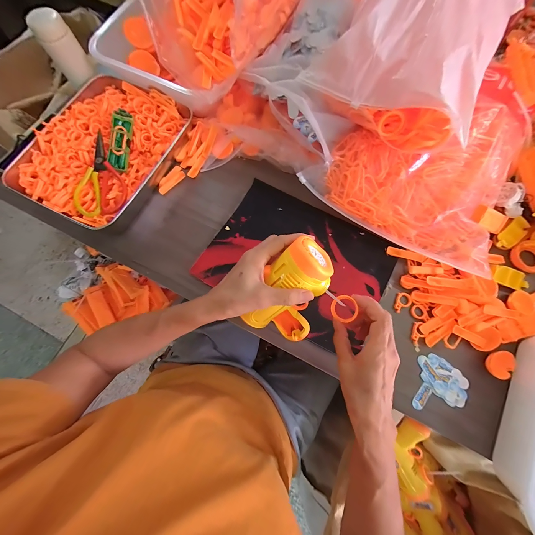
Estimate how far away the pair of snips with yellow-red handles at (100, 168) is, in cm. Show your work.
Endpoints: (99, 130), (99, 215)
Real size ~ 15.1 cm
Size in the image = 215 - 130 = 85 px
Focal length ~ 230 px
Depth = focal length * real size / size in the image = 230 * 15.1 / 85 = 40.9 cm
